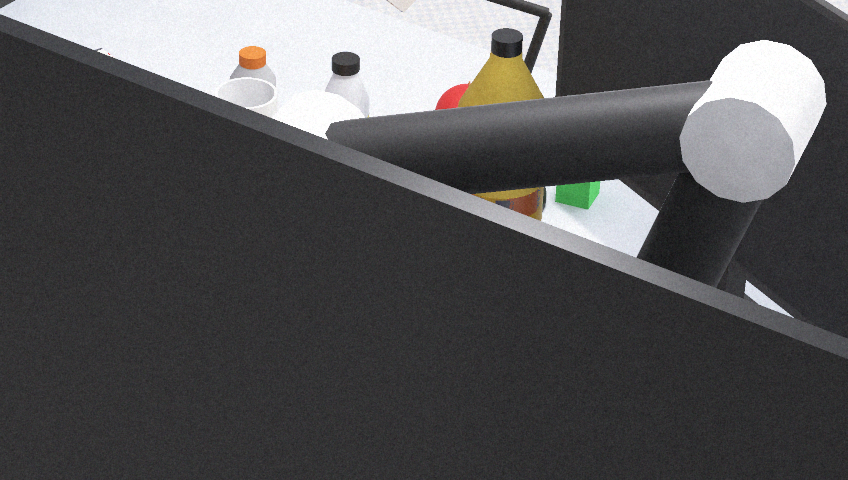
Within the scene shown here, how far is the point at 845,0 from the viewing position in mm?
4333

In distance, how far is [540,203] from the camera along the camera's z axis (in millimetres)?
2348

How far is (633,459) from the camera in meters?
1.63

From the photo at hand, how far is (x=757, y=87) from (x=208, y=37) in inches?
47.39

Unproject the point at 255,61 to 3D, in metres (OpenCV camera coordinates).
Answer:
(-0.186, -0.197, 2.629)

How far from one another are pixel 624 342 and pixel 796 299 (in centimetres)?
66.6

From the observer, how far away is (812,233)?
2.17 metres

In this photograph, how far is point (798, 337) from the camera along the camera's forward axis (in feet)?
4.94

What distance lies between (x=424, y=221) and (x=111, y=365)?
0.39m

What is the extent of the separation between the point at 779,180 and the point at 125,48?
48.56 inches

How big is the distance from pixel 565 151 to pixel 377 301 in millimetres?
230

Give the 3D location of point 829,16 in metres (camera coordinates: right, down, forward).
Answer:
(0.351, -0.194, 2.064)

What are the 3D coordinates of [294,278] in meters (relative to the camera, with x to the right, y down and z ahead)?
(-0.095, 0.028, 1.747)

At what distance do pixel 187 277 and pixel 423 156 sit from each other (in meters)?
0.21

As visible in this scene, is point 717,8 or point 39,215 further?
point 717,8

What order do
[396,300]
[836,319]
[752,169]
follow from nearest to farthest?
[396,300]
[752,169]
[836,319]

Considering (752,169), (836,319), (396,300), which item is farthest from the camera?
(836,319)

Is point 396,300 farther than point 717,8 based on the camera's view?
No

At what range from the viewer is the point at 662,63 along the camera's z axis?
230.2cm

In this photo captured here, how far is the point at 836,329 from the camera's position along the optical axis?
7.150ft

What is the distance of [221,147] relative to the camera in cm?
172.8

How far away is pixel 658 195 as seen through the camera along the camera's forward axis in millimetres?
2372

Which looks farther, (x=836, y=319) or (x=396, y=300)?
(x=836, y=319)
